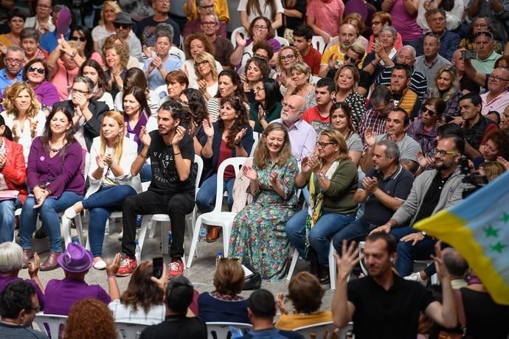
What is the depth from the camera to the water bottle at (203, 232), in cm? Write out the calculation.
Edges: (202, 224), (200, 241)
True span parallel to the image plane ≈ 16.4 cm
Apparent span = √((202 - 200)² + (241 - 224)²) = 17 px
Focal length ≈ 1610 px
Distance = focal length · true span / apparent span = 1610 · 16.4 / 17 = 1553.2 cm
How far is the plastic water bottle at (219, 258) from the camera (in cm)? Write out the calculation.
Edges: (219, 251), (217, 265)
True span parallel to the image plane ≈ 13.1 cm
Apparent span = √((219 - 217)² + (265 - 251)²) = 14 px
Distance = focal length · true span / apparent span = 1610 · 13.1 / 14 = 1506.5 cm
